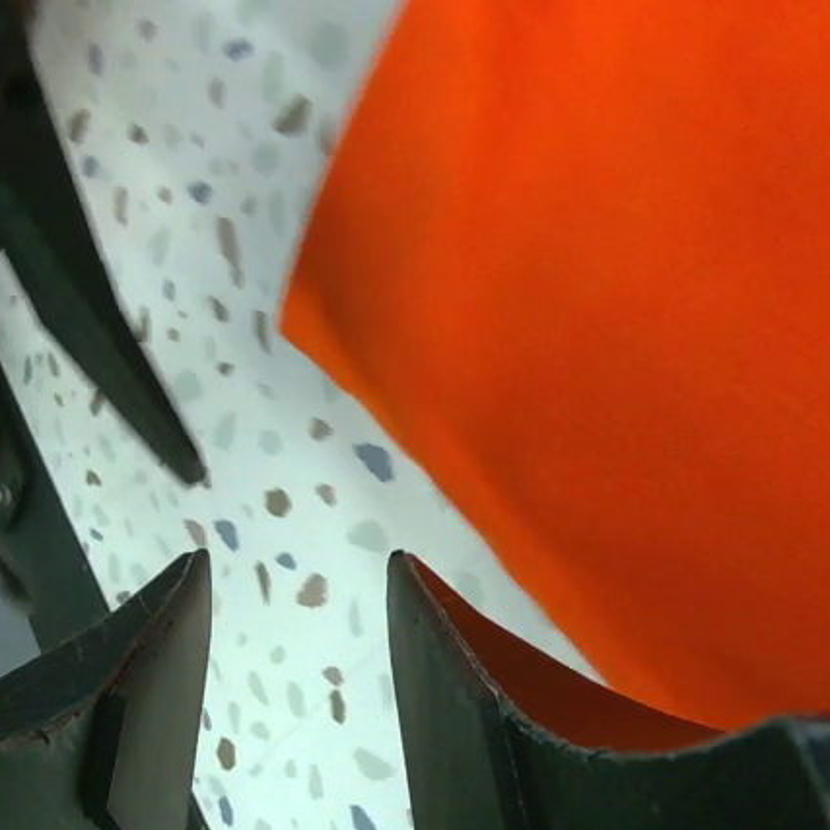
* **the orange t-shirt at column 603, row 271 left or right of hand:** right
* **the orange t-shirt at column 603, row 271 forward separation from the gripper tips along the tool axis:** 2.5 in
